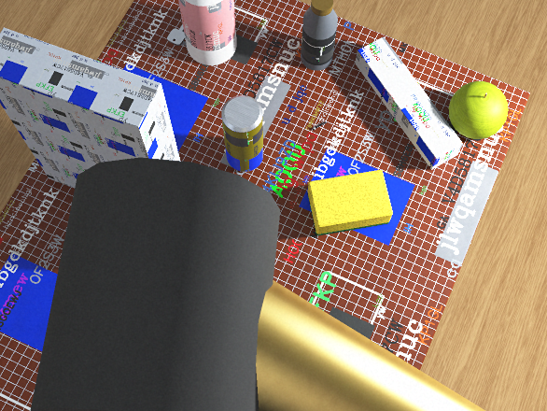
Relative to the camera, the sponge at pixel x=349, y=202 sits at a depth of 110.4 cm.
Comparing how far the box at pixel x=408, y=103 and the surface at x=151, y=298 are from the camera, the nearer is the surface at x=151, y=298.
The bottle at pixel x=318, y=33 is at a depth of 113.0 cm.
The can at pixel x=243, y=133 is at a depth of 104.3 cm.
